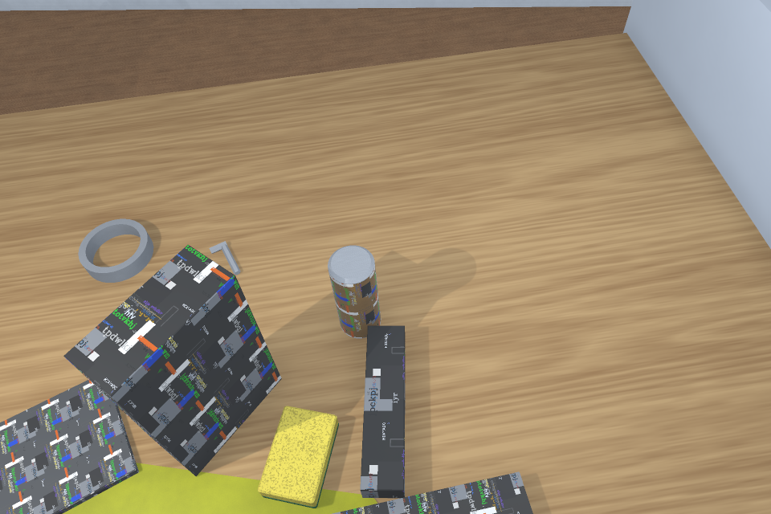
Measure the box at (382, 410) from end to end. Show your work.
True span ≈ 19.6 cm
Endpoints: (382, 497), (383, 325)
Span in the image = sqrt((383 - 382)^2 + (497 - 325)^2) = 172 px
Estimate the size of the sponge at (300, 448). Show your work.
True span ≈ 9.9 cm
Endpoints: (286, 502), (310, 410)
Span in the image = sqrt((310 - 286)^2 + (502 - 410)^2) = 95 px
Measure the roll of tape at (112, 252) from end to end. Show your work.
True span ≈ 9.3 cm
Endpoints: (86, 270), (145, 231)
Span in the image = sqrt((145 - 86)^2 + (270 - 231)^2) = 71 px
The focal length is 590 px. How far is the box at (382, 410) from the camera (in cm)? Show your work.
Distance from the camera = focal length * true span / span in the image = 590 * 19.6 / 172 = 67.2 cm
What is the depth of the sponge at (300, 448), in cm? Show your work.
Distance from the camera = focal length * true span / span in the image = 590 * 9.9 / 95 = 61.5 cm
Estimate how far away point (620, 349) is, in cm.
73.0
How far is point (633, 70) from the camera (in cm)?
104.2
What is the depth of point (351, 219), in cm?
87.3
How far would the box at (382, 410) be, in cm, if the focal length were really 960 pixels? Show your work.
Distance from the camera = focal length * true span / span in the image = 960 * 19.6 / 172 = 109.4 cm
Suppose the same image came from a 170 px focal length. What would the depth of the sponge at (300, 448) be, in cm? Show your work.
Distance from the camera = focal length * true span / span in the image = 170 * 9.9 / 95 = 17.7 cm
